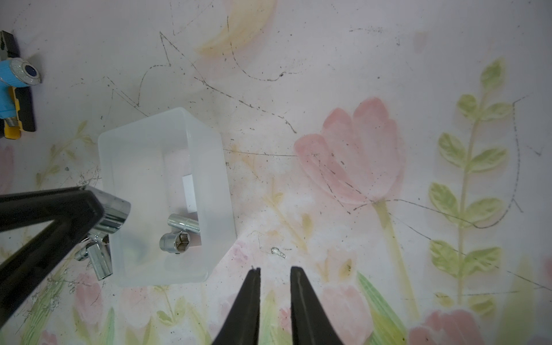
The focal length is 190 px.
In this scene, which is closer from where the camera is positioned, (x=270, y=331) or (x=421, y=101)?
(x=421, y=101)

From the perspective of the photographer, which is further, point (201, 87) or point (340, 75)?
point (201, 87)

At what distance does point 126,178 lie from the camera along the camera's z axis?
21.3 centimetres

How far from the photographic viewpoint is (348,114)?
0.205 m

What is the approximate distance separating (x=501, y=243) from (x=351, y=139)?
15.4 centimetres

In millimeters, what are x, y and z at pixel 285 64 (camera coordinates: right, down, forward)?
(15, -112, 222)

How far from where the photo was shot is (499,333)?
0.559ft

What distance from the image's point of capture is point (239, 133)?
23.6cm

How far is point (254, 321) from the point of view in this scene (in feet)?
0.234

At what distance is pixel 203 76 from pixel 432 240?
1.002 feet

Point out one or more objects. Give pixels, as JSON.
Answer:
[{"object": "storage box", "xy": [143, 150]}]

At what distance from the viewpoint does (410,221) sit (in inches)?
7.43

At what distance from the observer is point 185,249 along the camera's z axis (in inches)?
9.36

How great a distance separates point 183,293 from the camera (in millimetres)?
254

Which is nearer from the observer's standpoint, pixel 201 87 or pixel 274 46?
pixel 274 46

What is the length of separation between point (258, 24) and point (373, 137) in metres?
0.181

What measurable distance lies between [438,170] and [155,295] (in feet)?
1.205

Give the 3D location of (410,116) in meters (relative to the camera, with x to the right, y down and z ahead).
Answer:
(0.136, -0.048, 0.190)
